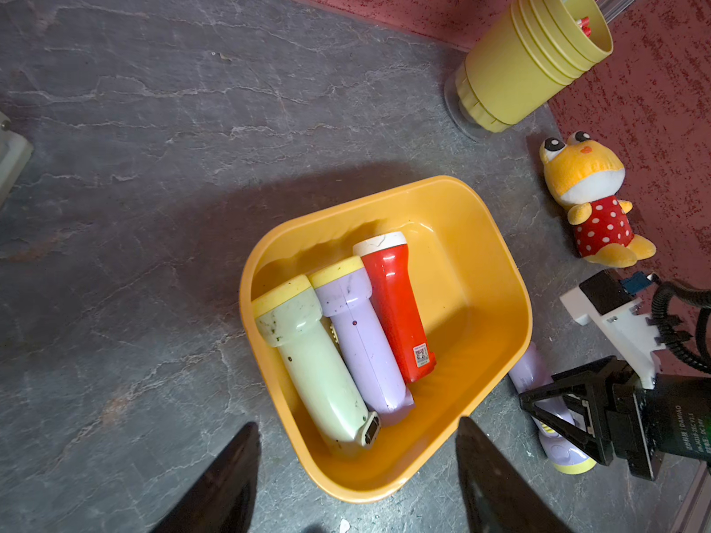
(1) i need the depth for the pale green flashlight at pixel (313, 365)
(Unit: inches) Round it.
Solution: 8
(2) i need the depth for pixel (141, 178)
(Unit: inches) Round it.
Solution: 9
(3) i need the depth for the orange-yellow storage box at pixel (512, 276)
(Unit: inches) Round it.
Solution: 11
